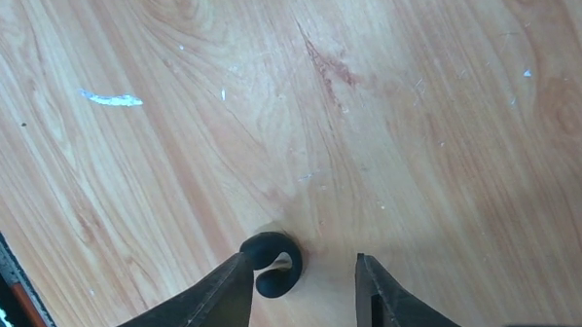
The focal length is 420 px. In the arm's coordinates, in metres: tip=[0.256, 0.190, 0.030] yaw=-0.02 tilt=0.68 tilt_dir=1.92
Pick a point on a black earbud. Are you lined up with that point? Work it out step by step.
Black earbud: at (266, 245)
Spot straight below the gripper: (314, 247)
Gap right in the image ≈ -0.018 m
Gap up in the image ≈ 0.002 m
Image right, in the arm's axes = (cos(yaw), sin(yaw)) = (cos(-0.02), sin(-0.02)) = (1.000, -0.020)
Image up, in the arm's axes = (-sin(yaw), cos(yaw)) = (0.020, 1.000)
Move = gap right * image right + gap up * image up = -0.018 * (1.000, -0.020) + 0.002 * (0.020, 1.000) = (-0.018, 0.002) m
Goal = tip + move = (0.256, 0.190) + (-0.018, 0.002) = (0.238, 0.192) m
Length of the move = sqrt((-0.018)^2 + 0.002^2) = 0.018 m
Lined up (within 0.02 m)? 0.018 < 0.02, so yes
